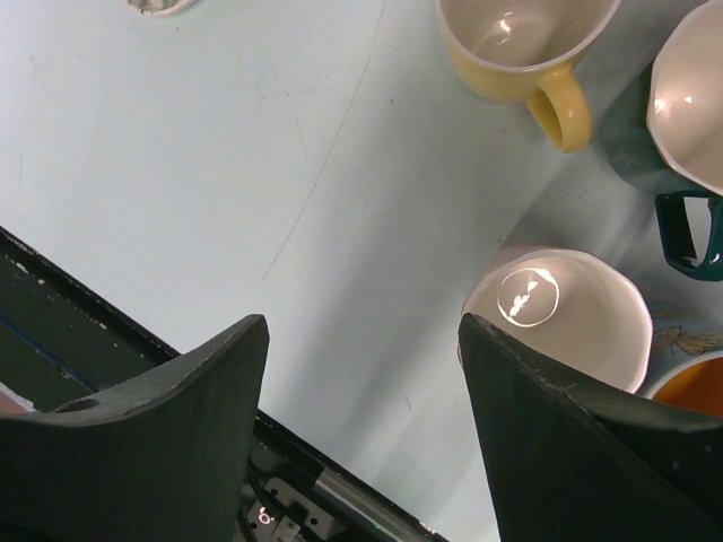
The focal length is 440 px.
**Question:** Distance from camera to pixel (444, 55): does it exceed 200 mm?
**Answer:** Yes

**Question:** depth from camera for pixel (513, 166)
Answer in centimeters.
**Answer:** 29.4 cm

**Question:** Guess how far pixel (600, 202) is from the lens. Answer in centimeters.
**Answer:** 28.4 cm

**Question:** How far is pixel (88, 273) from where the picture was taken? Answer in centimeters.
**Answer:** 39.4 cm

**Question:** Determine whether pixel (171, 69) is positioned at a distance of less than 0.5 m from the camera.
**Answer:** Yes

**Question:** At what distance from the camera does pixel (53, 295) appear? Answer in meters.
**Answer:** 0.406 m

